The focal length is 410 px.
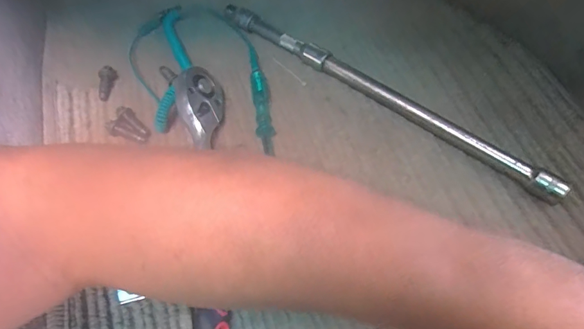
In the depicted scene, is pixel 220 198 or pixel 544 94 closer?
pixel 220 198

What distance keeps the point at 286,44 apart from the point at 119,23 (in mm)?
231

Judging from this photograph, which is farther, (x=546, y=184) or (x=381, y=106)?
(x=381, y=106)

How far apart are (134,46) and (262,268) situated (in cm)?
35.9

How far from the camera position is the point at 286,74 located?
0.424 m

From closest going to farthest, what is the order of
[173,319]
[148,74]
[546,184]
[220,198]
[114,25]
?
[220,198] < [173,319] < [546,184] < [148,74] < [114,25]

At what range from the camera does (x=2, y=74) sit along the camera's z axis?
0.317m

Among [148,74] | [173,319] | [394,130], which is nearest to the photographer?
[173,319]

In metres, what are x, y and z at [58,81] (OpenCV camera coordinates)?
(-0.223, -0.079, 0.378)

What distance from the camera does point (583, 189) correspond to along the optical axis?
0.354m

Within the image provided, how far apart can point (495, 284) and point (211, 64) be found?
0.352 meters

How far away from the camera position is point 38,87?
0.357 m

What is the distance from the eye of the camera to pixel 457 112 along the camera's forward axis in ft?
1.311

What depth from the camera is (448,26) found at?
17.60 inches

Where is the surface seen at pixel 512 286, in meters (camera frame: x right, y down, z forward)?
(0.080, 0.044, 0.154)

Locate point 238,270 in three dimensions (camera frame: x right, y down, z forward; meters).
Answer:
(-0.023, 0.045, 0.173)

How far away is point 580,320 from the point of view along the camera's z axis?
145 millimetres

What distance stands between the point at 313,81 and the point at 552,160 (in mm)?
225

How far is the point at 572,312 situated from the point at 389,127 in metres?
0.257

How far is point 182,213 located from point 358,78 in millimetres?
276

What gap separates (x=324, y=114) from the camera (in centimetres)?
39.3

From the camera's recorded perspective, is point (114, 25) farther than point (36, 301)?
Yes

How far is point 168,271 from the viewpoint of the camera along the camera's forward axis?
0.583ft
